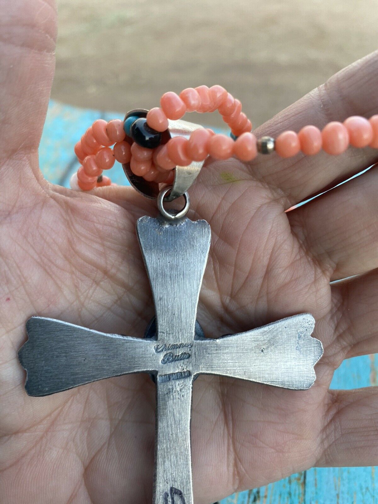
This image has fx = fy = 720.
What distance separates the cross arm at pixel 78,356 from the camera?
16.9 centimetres
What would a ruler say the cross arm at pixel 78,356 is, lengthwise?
3.2 centimetres
